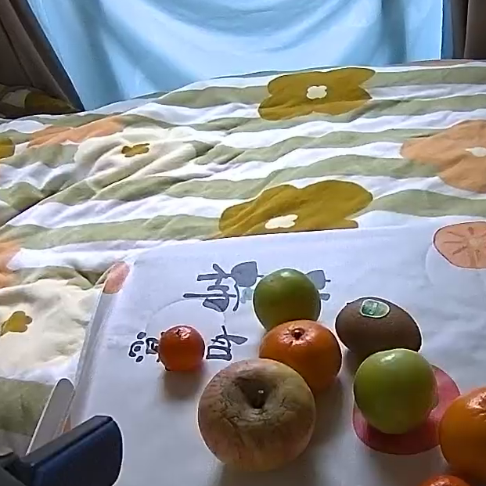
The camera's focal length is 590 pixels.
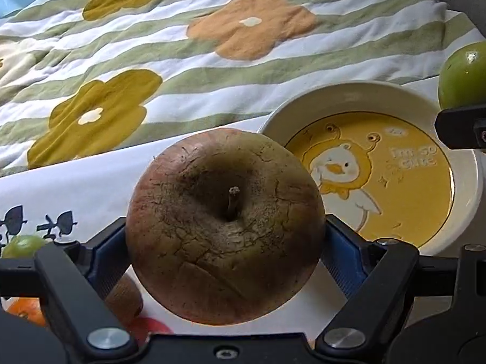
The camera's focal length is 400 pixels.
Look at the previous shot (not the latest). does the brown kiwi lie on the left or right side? Right.
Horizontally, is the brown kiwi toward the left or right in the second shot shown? Left.
